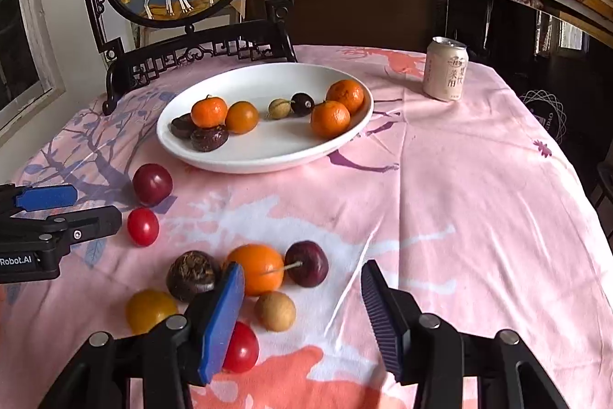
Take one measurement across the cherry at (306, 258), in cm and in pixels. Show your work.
Physical size ≈ 3.0 cm
Endpoints: (303, 241), (311, 287)
Size in the image = sqrt((311 - 303)^2 + (287 - 241)^2) = 47 px
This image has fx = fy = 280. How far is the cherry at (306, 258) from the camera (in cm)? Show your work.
Distance = focal length * physical size / size in the image = 280 * 3.0 / 47 = 17.9 cm
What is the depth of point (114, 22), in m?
1.02
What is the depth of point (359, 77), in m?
0.44
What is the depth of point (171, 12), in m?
0.41
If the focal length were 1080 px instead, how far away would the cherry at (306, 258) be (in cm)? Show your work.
Distance = focal length * physical size / size in the image = 1080 * 3.0 / 47 = 68.9 cm
